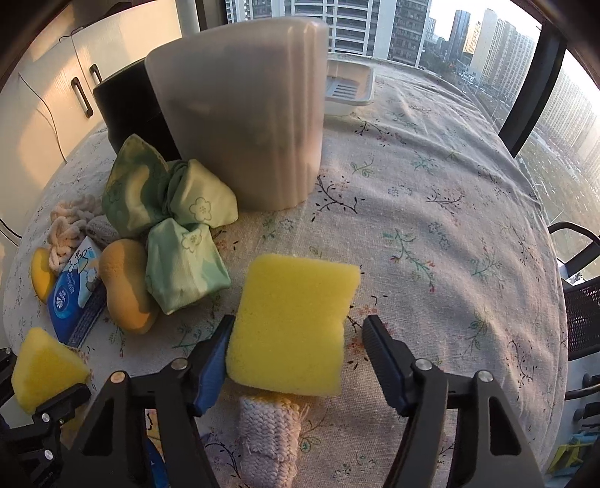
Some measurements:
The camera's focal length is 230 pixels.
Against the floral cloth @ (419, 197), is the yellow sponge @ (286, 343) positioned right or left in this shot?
left
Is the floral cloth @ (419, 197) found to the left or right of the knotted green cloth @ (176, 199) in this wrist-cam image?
right
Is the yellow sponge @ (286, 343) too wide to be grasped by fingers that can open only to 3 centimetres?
Yes
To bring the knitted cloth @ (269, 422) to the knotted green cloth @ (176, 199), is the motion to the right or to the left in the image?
left
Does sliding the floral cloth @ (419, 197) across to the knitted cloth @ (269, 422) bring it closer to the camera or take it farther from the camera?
closer
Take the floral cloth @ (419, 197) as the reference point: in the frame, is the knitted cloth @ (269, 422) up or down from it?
down
